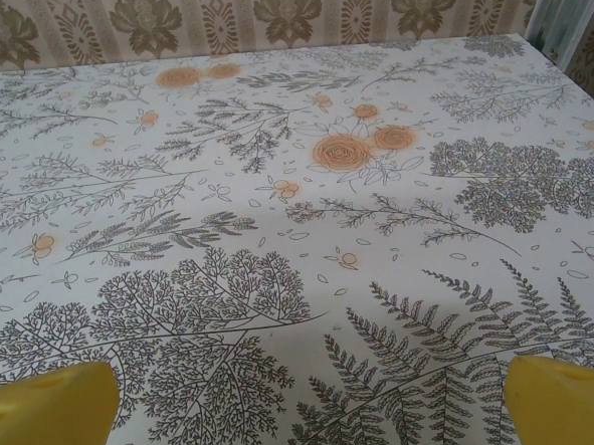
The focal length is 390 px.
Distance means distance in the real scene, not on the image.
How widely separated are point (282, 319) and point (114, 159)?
0.587ft

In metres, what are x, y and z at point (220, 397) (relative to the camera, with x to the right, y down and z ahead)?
(-0.032, 0.074, 0.165)

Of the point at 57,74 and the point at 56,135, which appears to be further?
the point at 57,74

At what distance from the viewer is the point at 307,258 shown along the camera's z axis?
0.21 meters

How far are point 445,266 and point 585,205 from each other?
105mm

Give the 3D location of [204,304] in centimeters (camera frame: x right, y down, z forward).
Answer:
(-4.6, 4.1, 19.6)

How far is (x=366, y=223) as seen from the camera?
229 millimetres

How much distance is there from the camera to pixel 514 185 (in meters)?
0.25

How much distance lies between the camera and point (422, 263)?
0.681 feet

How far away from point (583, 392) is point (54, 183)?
0.976 feet

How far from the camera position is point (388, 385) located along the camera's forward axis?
165mm

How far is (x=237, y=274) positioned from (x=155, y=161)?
120 millimetres

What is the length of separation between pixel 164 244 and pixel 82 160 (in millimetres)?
111

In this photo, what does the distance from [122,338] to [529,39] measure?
0.50m

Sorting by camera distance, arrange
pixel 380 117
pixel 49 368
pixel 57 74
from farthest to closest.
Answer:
1. pixel 57 74
2. pixel 380 117
3. pixel 49 368

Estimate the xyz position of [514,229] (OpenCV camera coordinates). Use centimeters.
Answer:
(12.5, 0.4, 22.1)

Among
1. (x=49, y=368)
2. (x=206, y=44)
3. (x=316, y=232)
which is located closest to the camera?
(x=49, y=368)

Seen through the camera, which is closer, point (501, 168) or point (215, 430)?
point (215, 430)

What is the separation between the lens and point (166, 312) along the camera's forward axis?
0.637 ft

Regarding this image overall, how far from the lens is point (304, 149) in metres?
0.28

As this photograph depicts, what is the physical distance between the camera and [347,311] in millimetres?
190

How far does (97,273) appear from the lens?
0.21 metres

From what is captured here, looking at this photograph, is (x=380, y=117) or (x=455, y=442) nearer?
(x=455, y=442)
